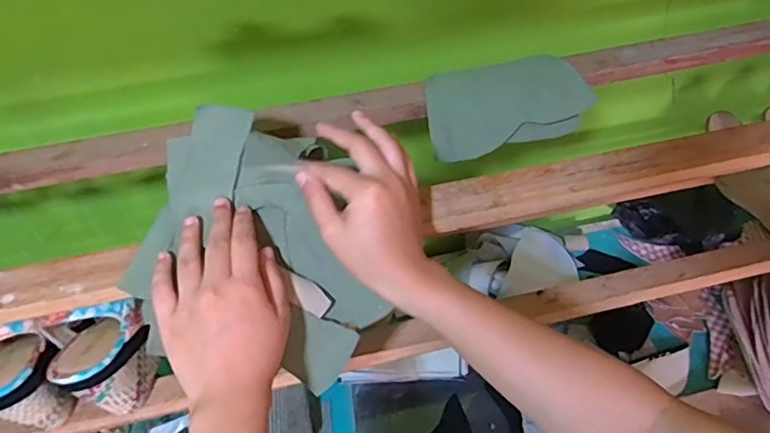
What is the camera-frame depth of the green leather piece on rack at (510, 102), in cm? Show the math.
Edge pixels: (427, 125), (595, 93)
Actual span across the line of sight ≈ 17.9 cm
Span in pixels = √((595 − 427)² + (125 − 93)²) = 171 px
Focal length ≈ 560 px
Distance from the camera = focal length × actual span ÷ span in pixels = 560 × 17.9 ÷ 171 = 58.6 cm
